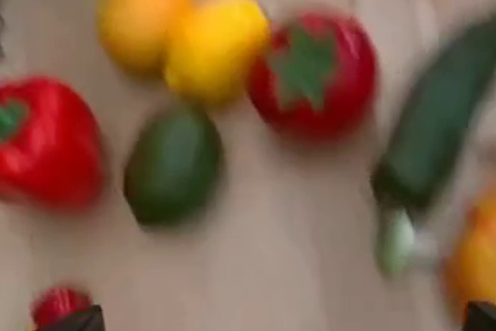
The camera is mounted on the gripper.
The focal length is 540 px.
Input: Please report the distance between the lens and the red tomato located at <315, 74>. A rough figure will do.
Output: It's roughly 27 cm from the lens.
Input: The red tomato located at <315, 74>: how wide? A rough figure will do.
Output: Something like 6 cm.
